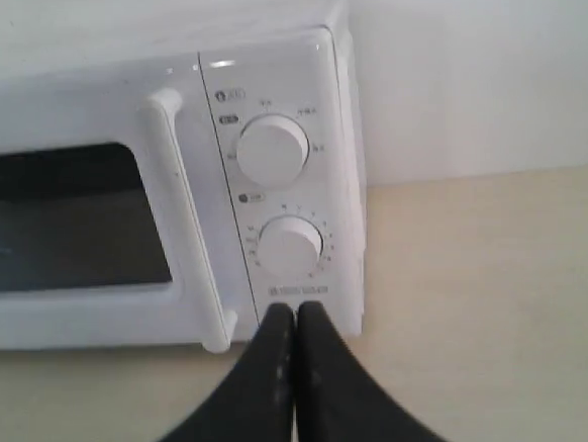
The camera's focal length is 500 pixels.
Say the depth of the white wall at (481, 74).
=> That's 59.2 cm.
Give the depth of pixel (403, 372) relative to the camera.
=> I'd estimate 38.0 cm.
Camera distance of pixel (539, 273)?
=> Roughly 46.1 cm.
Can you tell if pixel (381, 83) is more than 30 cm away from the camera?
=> yes
